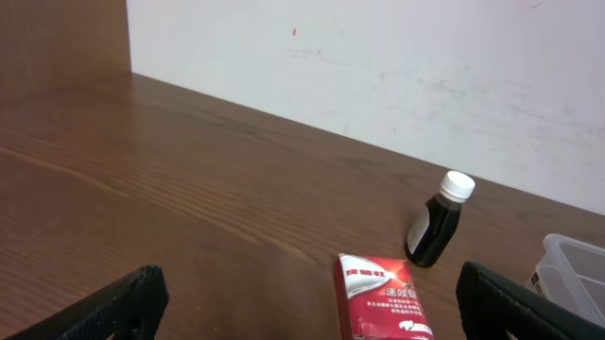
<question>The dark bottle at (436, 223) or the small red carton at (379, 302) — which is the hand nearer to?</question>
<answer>The small red carton</answer>
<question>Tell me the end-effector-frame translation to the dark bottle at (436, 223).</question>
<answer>Right by 14.1 centimeters / down by 12.3 centimeters / forward by 19.9 centimeters</answer>
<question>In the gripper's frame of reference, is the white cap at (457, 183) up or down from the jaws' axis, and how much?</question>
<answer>Down by 7.5 centimeters</answer>
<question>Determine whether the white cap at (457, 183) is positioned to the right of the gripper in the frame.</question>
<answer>Yes</answer>
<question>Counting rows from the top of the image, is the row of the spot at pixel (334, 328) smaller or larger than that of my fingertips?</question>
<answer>Larger</answer>
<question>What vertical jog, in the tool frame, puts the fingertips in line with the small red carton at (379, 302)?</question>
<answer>Down by 13.8 centimeters</answer>
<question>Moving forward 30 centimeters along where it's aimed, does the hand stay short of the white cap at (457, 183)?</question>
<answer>No</answer>
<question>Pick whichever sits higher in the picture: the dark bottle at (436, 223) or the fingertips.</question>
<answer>The dark bottle at (436, 223)</answer>
